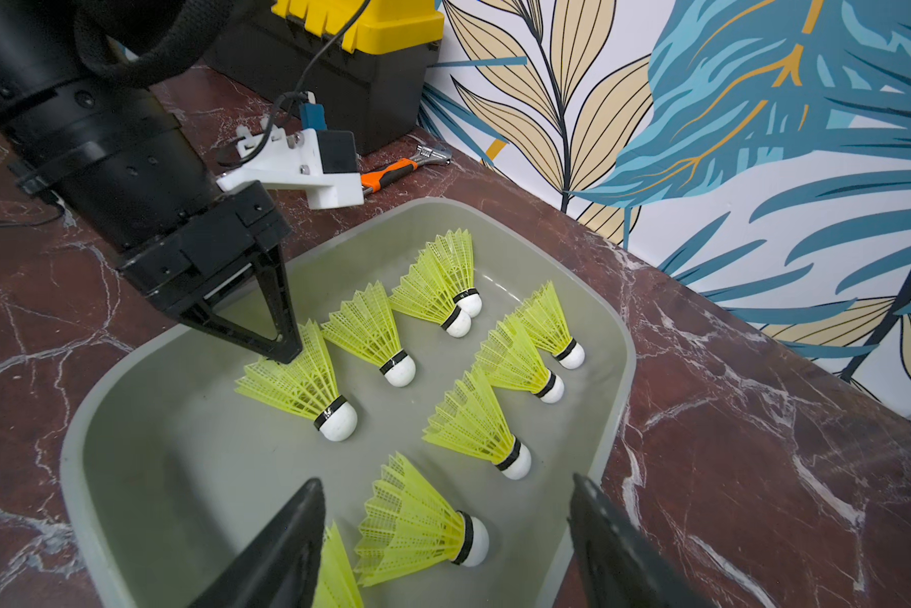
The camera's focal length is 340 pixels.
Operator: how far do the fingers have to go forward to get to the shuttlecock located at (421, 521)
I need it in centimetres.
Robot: Still 5.9 cm.
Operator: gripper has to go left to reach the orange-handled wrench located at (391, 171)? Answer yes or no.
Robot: yes
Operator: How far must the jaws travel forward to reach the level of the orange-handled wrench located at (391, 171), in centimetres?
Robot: The orange-handled wrench located at (391, 171) is 42.9 cm ahead.
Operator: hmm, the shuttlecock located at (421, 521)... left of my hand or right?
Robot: Pretty sure it's left.
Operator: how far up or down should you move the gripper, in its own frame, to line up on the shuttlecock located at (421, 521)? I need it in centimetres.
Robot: In the tool frame, the vertical correction needed to align with the shuttlecock located at (421, 521) is 10.4 cm down.
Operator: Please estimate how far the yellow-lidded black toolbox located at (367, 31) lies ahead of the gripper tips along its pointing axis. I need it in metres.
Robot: Estimated 0.395 m.
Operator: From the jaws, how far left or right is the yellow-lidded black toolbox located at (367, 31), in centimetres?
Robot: Roughly 9.0 cm to the left for the yellow-lidded black toolbox located at (367, 31).
